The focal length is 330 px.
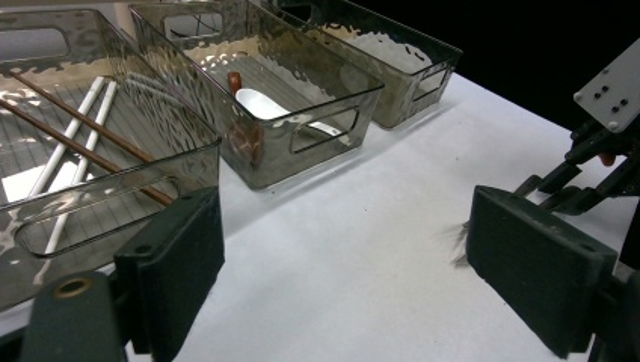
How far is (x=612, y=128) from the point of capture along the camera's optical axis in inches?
10.32

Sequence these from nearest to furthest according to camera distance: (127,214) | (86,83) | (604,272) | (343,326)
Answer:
1. (604,272)
2. (343,326)
3. (127,214)
4. (86,83)

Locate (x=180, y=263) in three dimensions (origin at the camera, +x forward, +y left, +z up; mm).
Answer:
(73, 31, -18)

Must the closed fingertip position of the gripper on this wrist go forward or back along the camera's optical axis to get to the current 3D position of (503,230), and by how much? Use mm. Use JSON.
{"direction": "back", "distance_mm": 33}

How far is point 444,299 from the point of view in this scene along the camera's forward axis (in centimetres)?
25.2

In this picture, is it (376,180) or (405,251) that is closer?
(405,251)

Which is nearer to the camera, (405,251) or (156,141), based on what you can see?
(405,251)

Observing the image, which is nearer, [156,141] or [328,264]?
[328,264]

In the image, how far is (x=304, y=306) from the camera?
0.23 meters

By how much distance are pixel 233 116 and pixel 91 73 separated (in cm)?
21.9

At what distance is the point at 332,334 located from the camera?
0.713 feet

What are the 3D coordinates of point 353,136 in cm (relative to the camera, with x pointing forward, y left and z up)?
(34.8, -3.6, 4.8)

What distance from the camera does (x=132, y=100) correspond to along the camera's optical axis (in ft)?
1.15

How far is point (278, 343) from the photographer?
0.679 ft

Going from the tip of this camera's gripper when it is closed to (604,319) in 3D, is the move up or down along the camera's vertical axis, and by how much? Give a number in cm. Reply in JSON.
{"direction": "down", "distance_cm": 1.8}

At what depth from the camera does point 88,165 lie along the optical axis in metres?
0.27

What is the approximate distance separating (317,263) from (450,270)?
0.371 feet

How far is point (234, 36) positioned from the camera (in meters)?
0.47

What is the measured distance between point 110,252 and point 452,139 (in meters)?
0.39

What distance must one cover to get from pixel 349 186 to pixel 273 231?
3.72 inches

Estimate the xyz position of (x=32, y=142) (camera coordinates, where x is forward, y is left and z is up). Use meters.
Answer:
(0.286, 0.252, 0.034)

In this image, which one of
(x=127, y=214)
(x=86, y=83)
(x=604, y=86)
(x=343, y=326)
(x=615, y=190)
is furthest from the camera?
(x=86, y=83)

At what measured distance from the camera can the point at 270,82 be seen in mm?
443

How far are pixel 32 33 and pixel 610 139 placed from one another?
0.58 metres

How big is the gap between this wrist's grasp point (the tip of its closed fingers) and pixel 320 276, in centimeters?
14.8

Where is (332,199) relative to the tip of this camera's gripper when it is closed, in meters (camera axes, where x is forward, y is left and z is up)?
(0.194, -0.003, -0.010)

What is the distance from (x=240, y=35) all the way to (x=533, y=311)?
1.618 ft
